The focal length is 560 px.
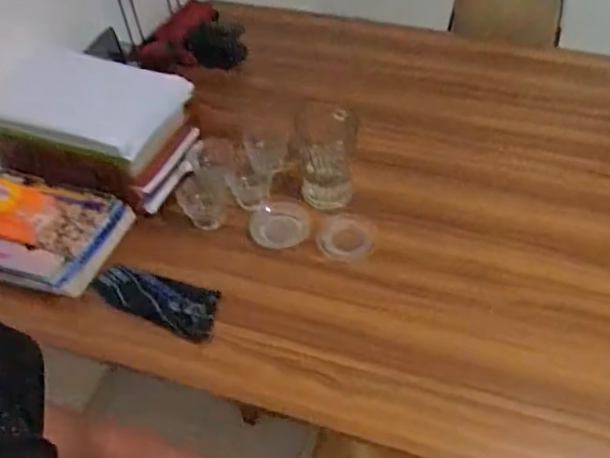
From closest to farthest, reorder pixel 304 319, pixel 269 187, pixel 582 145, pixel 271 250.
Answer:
pixel 304 319
pixel 271 250
pixel 269 187
pixel 582 145

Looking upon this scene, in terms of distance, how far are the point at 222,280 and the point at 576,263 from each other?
0.73 metres

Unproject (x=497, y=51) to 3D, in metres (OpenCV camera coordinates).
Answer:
(0.628, -0.577, 1.781)

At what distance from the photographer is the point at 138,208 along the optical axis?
122.1cm

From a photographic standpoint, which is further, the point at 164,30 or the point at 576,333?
the point at 164,30

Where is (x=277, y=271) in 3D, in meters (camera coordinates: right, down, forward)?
(-0.054, 0.086, 1.118)

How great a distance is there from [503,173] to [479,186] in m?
0.08

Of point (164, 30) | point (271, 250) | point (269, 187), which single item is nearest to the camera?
point (271, 250)

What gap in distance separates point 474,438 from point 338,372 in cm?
24.1

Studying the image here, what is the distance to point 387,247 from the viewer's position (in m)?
1.13

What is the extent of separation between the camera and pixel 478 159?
1391mm

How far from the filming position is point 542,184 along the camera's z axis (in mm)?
1341

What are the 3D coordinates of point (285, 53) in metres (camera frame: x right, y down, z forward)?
(-0.069, -0.634, 2.029)

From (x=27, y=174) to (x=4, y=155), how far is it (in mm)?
62

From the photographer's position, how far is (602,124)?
1.52 m

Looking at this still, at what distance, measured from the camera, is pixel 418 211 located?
1211 millimetres

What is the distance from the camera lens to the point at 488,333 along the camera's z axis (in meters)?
0.98

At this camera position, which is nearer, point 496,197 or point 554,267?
point 554,267

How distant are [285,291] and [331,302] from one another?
9.4 cm

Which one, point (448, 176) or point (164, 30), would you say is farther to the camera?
point (164, 30)

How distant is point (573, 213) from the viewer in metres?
1.26

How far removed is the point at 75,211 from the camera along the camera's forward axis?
1.18 metres

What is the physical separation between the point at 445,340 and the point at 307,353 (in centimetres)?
24.7
